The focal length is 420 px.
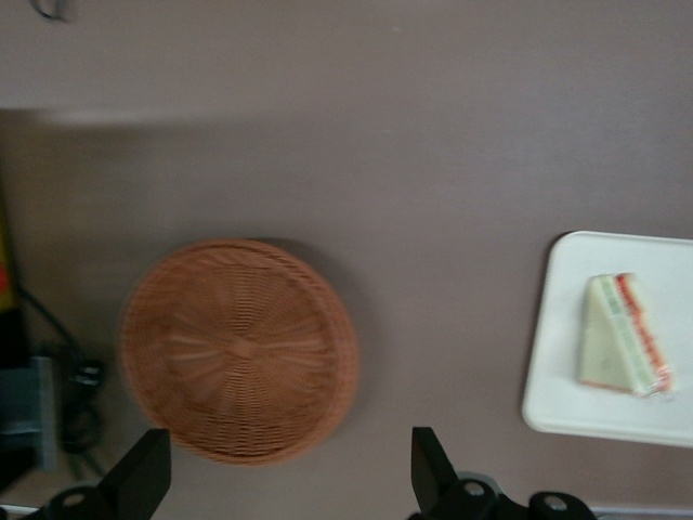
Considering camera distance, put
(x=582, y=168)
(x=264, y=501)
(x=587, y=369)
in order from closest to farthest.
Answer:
(x=582, y=168) → (x=587, y=369) → (x=264, y=501)

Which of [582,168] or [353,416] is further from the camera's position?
[353,416]

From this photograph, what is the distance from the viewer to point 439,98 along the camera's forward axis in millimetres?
488

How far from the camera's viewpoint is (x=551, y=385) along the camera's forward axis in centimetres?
53.8

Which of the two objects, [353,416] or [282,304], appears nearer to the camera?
[282,304]

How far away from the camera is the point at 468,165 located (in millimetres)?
499

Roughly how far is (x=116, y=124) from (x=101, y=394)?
36.8 centimetres

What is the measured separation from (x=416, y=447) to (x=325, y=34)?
1.574ft

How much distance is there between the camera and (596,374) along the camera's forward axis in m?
0.53

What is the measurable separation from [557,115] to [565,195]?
0.09 metres

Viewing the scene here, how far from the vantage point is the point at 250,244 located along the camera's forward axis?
0.47 metres

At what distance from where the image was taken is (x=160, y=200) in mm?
531

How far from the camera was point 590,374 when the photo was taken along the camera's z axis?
532mm

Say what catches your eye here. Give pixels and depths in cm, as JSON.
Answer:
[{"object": "round reddish-brown woven wicker basket", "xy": [238, 349], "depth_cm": 54.2}]

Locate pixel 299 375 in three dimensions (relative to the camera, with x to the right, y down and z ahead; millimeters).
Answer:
(-64, 141, 538)

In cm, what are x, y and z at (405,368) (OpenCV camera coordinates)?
(7.3, 13.5, 54.9)

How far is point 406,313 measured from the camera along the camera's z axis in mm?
536

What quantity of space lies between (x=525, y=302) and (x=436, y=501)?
1.509 ft
